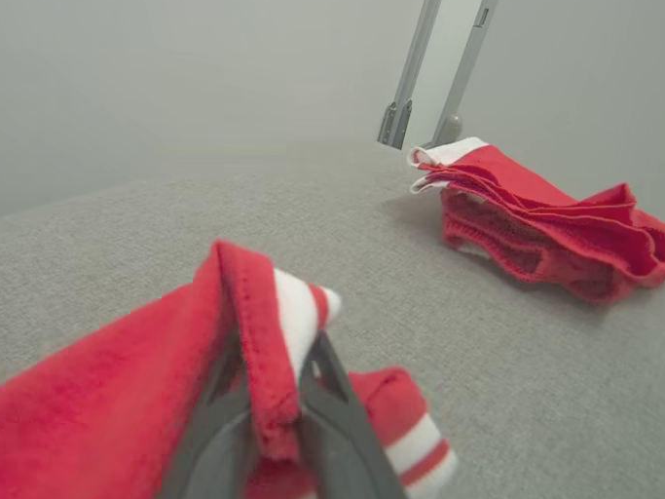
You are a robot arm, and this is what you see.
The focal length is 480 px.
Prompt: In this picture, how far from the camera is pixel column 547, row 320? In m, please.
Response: That's 0.287 m.

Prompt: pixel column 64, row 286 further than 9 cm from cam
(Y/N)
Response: Y

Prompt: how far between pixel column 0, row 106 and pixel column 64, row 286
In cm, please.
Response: Somewhere around 40.4 cm.

